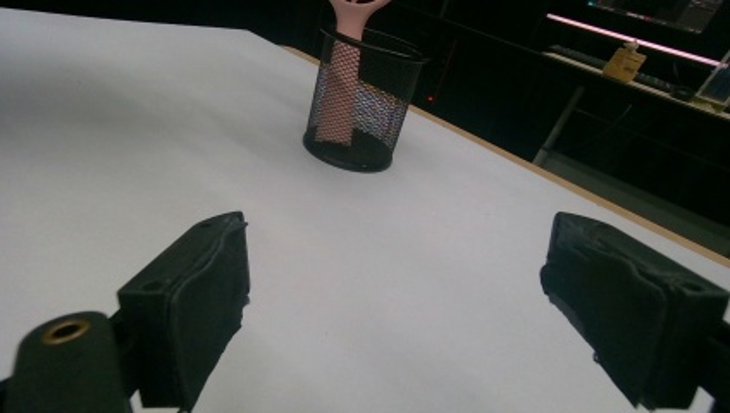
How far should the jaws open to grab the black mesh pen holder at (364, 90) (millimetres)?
approx. 75mm
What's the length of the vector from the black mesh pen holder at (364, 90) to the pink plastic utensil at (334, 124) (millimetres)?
approx. 37mm
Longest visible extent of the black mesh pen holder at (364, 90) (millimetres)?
approx. 123mm
